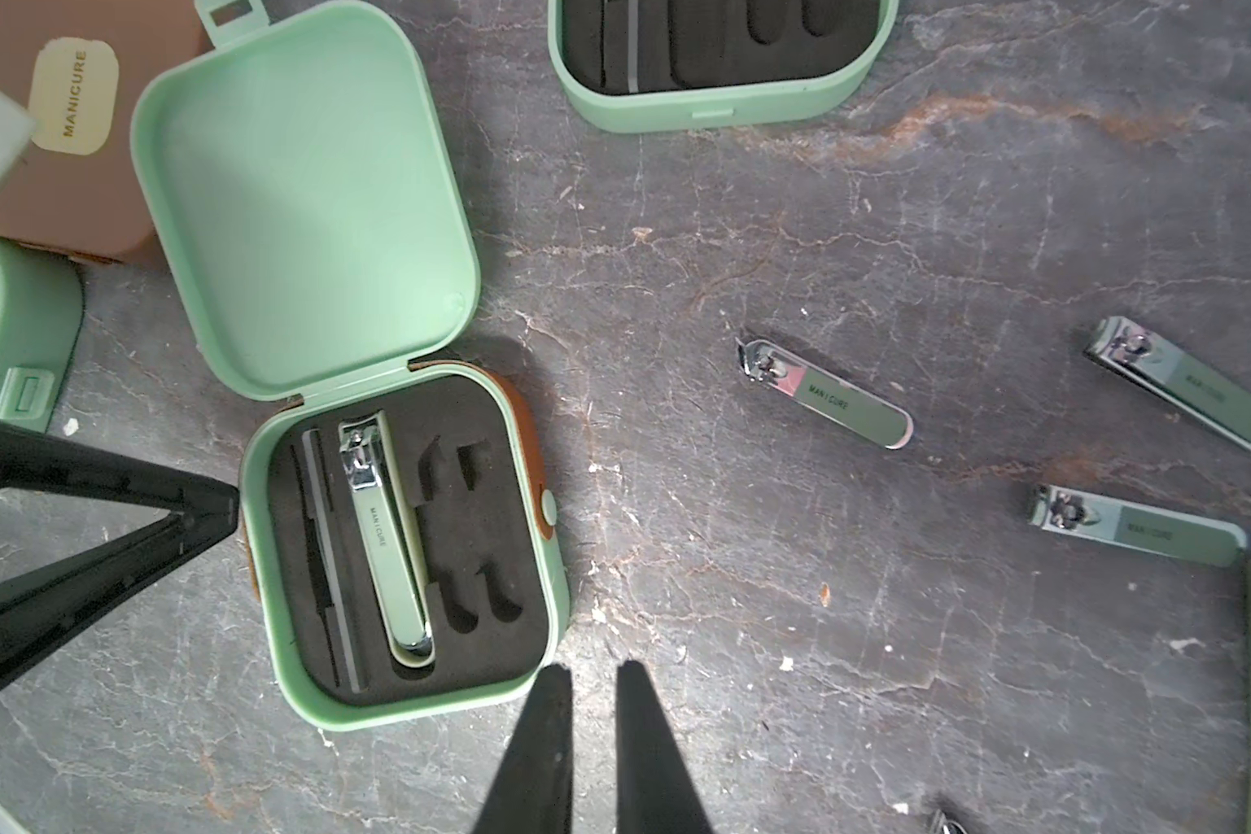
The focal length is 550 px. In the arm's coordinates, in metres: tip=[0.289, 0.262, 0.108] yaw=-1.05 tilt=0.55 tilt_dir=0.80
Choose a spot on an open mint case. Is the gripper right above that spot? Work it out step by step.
Open mint case: at (412, 547)
Spot straight below the gripper: (647, 574)
Gap right in the picture ≈ -0.085 m
Gap up in the picture ≈ 0.007 m
Picture right, in the arm's axes = (cos(yaw), sin(yaw)) = (cos(-1.05), sin(-1.05)) = (0.498, -0.867)
Picture up, in the arm's axes = (-sin(yaw), cos(yaw)) = (0.867, 0.498)
Move = gap right × picture right + gap up × picture up = -0.085 × (0.498, -0.867) + 0.007 × (0.867, 0.498) = (-0.036, 0.077) m
Goal = tip + move = (0.289, 0.262) + (-0.036, 0.077) = (0.253, 0.339) m
Length of the move = √((-0.036)² + 0.077²) = 0.085 m
Lined up (within 0.02 m)? 0.085 ≥ 0.02, so no
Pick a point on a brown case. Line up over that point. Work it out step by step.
Brown case: at (80, 102)
Spot straight below the gripper: (647, 574)
Gap right in the picture ≈ -0.213 m
Gap up in the picture ≈ 0.163 m
Picture right, in the arm's axes = (cos(yaw), sin(yaw)) = (cos(-1.05), sin(-1.05)) = (0.498, -0.867)
Picture up, in the arm's axes = (-sin(yaw), cos(yaw)) = (0.867, 0.498)
Move = gap right × picture right + gap up × picture up = -0.213 × (0.498, -0.867) + 0.163 × (0.867, 0.498) = (0.035, 0.266) m
Goal = tip + move = (0.289, 0.262) + (0.035, 0.266) = (0.324, 0.528) m
Length of the move = √(0.035² + 0.266²) = 0.268 m
Lined up already (within 0.02 m)? 0.268 ≥ 0.02, so no
